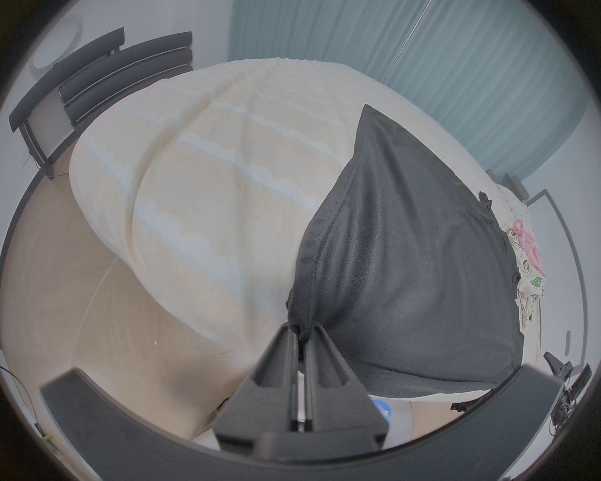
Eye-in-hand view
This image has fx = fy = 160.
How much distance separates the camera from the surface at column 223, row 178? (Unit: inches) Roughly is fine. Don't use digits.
Four inches
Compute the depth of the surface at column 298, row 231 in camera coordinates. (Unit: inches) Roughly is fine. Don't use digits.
Four inches
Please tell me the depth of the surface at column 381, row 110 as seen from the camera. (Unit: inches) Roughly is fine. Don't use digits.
Twelve inches
